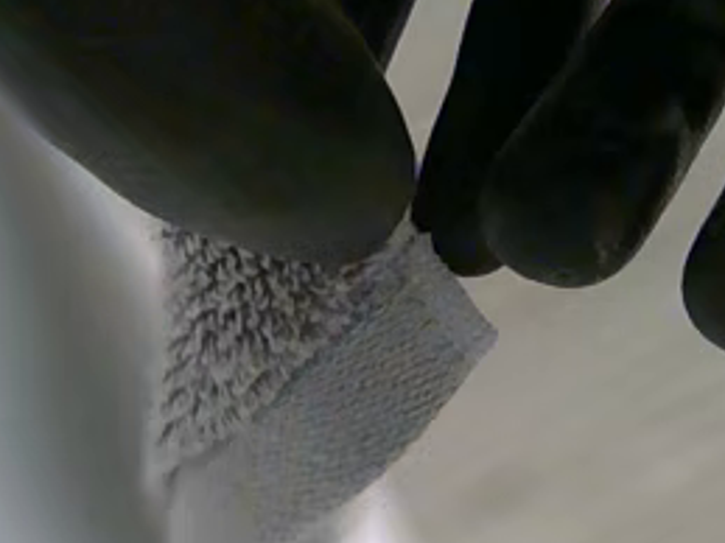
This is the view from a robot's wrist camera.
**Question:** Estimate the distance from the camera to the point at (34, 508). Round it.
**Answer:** 48 cm, roughly.

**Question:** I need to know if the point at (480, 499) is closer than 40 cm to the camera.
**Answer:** no

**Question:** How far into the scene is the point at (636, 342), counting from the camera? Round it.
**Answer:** I'd say 57 cm.

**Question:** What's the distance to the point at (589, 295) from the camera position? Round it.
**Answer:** That's 59 cm.

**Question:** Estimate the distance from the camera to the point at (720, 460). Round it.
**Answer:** Looks like 54 cm.

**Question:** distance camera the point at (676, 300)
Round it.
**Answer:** It's roughly 57 cm from the lens.

